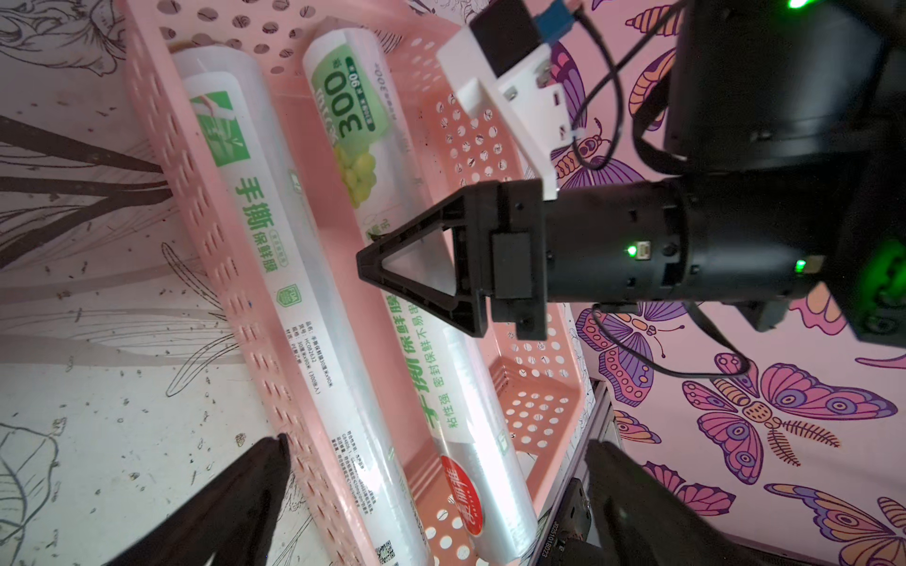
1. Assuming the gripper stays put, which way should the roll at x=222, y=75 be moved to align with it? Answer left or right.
Right
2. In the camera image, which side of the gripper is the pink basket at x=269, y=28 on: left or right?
Left
